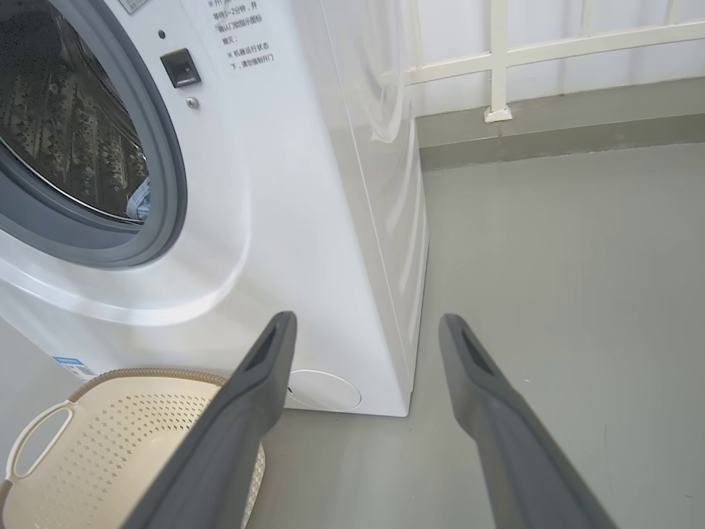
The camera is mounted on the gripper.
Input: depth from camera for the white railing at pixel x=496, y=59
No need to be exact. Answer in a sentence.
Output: I'd say 0.83 m.
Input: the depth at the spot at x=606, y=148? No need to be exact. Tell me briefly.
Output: Maybe 0.83 m.
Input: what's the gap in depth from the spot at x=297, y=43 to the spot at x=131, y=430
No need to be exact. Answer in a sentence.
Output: The spot at x=131, y=430 sits 0.34 m further back.
